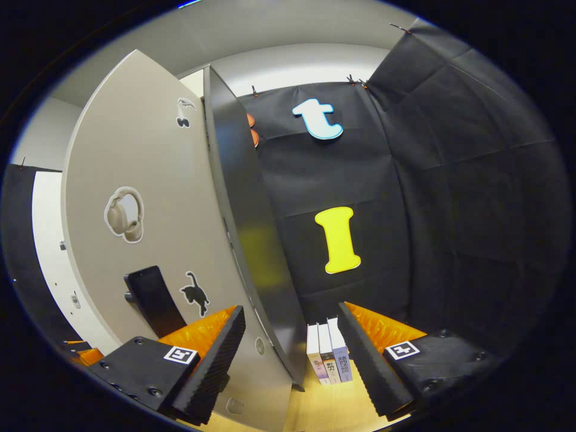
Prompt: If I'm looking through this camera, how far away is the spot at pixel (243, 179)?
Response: Depth: 39.6 cm.

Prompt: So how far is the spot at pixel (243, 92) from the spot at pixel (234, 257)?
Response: Just about 100.3 cm.

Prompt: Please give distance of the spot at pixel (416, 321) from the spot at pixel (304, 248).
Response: My estimate is 76.9 cm.

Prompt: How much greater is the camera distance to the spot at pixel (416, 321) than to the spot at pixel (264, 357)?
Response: Approximately 41.7 cm.

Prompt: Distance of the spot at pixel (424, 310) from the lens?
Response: It's roughly 63.5 cm from the lens.

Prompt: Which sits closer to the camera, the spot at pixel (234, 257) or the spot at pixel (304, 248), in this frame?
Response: I'd say the spot at pixel (234, 257).

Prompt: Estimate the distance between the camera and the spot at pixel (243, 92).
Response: The spot at pixel (243, 92) sits about 81.8 cm away.

